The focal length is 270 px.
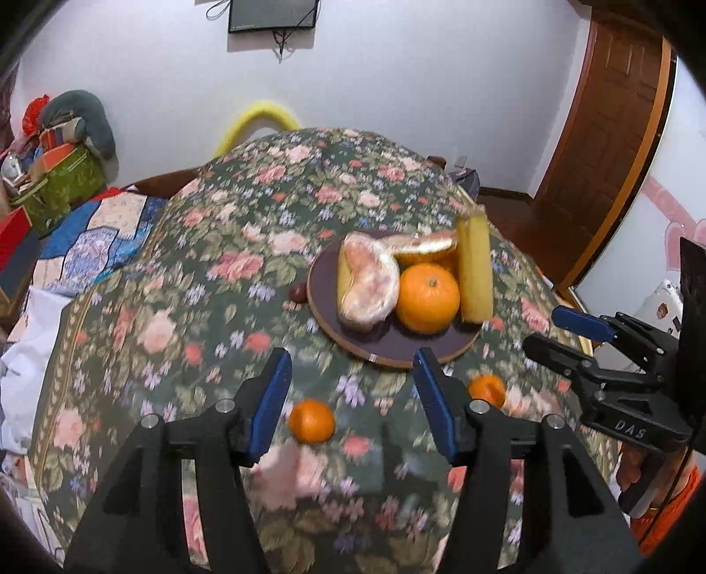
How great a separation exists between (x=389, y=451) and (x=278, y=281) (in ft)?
0.668

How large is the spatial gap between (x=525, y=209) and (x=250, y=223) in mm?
2292

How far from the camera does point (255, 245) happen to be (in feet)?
1.121

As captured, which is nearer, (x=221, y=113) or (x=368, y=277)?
(x=368, y=277)

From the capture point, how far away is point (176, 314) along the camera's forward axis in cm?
22.6

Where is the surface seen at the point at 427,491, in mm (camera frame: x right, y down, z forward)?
(54, 153, 152)

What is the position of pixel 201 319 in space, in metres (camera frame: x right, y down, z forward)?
(-0.147, 0.033, 0.230)

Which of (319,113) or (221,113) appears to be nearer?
(221,113)

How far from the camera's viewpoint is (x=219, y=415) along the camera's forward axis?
2.75 inches

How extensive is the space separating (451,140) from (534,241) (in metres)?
0.909

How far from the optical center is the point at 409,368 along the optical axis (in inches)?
8.66

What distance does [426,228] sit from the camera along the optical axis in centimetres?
41.2

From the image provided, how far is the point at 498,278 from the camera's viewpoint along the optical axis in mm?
352

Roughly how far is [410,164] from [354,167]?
0.475 feet

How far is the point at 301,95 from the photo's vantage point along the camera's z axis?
43.70 inches

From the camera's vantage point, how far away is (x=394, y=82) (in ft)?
3.762

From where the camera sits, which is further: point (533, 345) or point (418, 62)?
point (418, 62)
